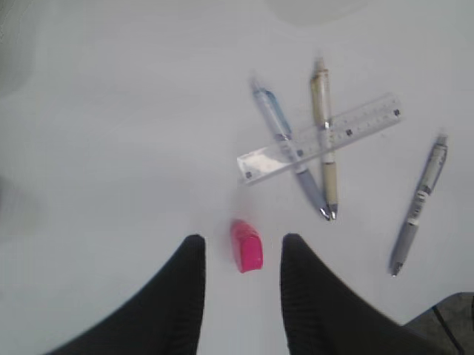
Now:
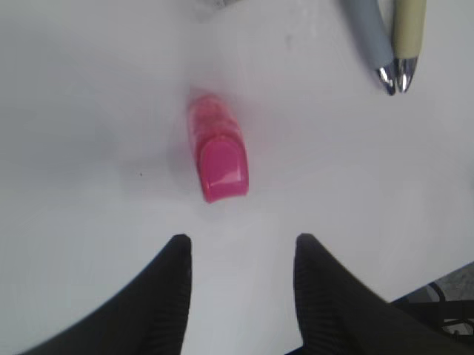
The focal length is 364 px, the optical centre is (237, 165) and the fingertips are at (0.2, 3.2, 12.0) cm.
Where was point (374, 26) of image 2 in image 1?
[315, 191]
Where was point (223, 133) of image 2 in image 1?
[252, 235]
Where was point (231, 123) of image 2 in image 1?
[254, 232]
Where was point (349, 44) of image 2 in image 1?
[305, 198]
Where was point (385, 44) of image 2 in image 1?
[321, 198]
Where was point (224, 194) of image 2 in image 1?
[251, 267]
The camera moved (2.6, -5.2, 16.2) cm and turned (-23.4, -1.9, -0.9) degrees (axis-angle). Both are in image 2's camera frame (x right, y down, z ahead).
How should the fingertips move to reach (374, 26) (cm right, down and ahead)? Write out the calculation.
In image 1: (315, 191)
Lens distortion: small
With the camera's turn undone = (315, 191) rotated by (23.4, 1.9, 0.9) degrees = (333, 38)
Disparity in x = 333 − 374 = -41 px
Pixels from centre = 333 − 237 = 96 px
Depth = (focal length × move right − pixels from centre × move ahead) ÷ disparity = (364 × 2.6 − 96 × 16.2) ÷ (-41) = (946.4 − 1555.2) ÷ (-41) = -608.8 ÷ (-41) = 14.8 cm
Right of the camera = (x − centre x) × depth ÷ focal length = (374 − 237) × 14.8 ÷ 364 = 5.6 cm
Down from the camera = (y − centre y) × depth ÷ focal length = (26 − 165) × 14.8 ÷ 364 = -5.7 cm
Offset = (right, down, depth) − fingertips = (5.6, -5.7, 14.8) − (0.2, 3.2, 12.0) = (5.4, -8.9, 2.8) cm
Would the fingertips close on that exact spot? no
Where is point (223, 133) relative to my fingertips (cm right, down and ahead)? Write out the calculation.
In image 1: (252, 235)
Lens distortion: small
With the camera's turn undone = (252, 235) rotated by (23.4, 1.9, 0.9) degrees = (264, 85)
Disparity in y = 85 − 133 = -48 px
Pixels from centre = 85 − 165 = -80 px
Depth = (focal length × move down − pixels from centre × move ahead) ÷ disparity = (364 × (-5.2) − (-80) × 16.2) ÷ (-48) = (-1892.8 − (-1296)) ÷ (-48) = -596.8 ÷ (-48) = 12.4 cm
Right of the camera = (x − centre x) × depth ÷ focal length = (223 − 237) × 12.4 ÷ 364 = -0.5 cm
Down from the camera = (y − centre y) × depth ÷ focal length = (133 − 165) × 12.4 ÷ 364 = -1.1 cm
Offset = (right, down, depth) − fingertips = (-0.5, -1.1, 12.4) − (0.2, 3.2, 12.0) = (-0.7, -4.3, 0.4) cm
Would the fingertips close on that exact spot? no
